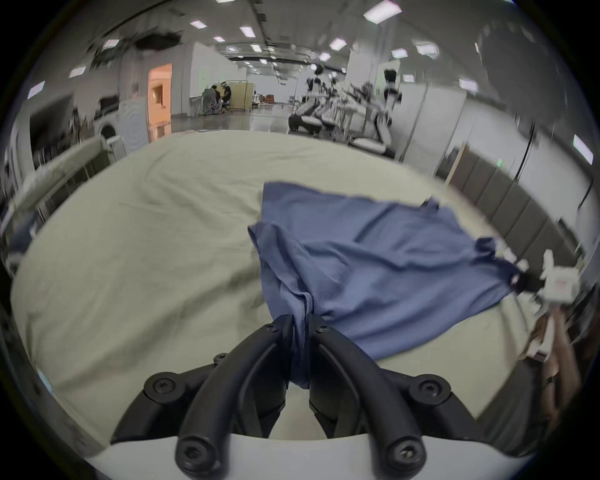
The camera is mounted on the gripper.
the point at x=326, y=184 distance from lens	425 millimeters
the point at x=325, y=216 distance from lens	293 millimeters
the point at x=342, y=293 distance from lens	164 millimeters
